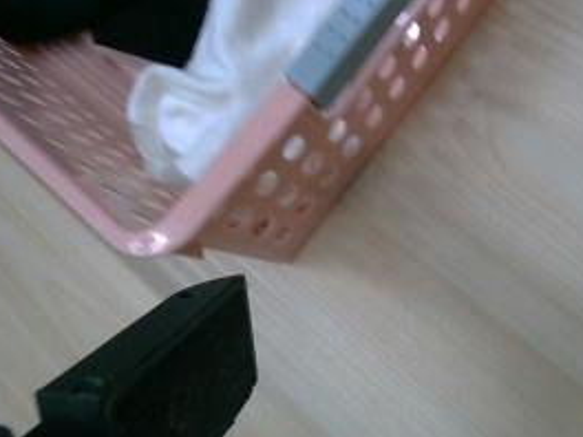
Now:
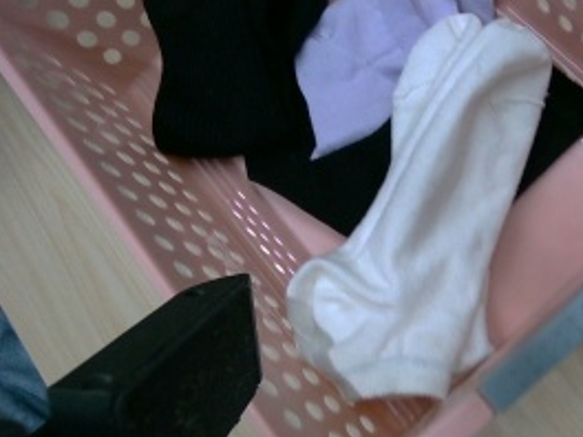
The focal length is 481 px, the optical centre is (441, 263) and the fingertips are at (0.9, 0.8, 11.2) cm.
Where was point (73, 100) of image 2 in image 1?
out of view
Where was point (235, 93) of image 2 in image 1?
out of view
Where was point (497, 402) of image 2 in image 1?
[308, 85]
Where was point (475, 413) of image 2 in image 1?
[282, 98]
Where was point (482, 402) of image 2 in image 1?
[287, 84]
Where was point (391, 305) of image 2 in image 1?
[234, 95]
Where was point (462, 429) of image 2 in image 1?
[270, 118]
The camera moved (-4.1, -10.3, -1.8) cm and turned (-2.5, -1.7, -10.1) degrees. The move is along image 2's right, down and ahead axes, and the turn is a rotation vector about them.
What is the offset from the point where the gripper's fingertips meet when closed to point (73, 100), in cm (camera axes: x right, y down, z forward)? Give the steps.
Same point in image 1: out of view, so can't triangulate
Estimated depth ≈ 22.5 cm
Right of the camera ≈ -17.4 cm
Down from the camera ≈ -7.8 cm
From the fingertips = (right, down, depth) - fingertips = (-17.4, -7.8, 22.5) - (0.9, 0.8, 11.2) = (-18.3, -8.6, 11.3) cm
Between the fingers? no
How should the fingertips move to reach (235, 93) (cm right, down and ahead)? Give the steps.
Same point in image 1: out of view, so can't triangulate
Estimated depth ≈ 24.8 cm
Right of the camera ≈ -10.7 cm
Down from the camera ≈ -8.9 cm
From the fingertips = (right, down, depth) - fingertips = (-10.7, -8.9, 24.8) - (0.9, 0.8, 11.2) = (-11.6, -9.7, 13.6) cm
Between the fingers? no
